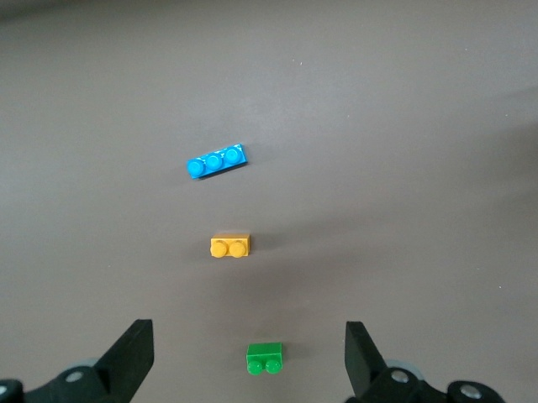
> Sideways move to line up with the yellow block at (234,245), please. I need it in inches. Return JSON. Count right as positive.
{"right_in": -2.1}
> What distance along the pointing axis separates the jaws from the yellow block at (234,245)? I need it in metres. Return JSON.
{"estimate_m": 0.378}
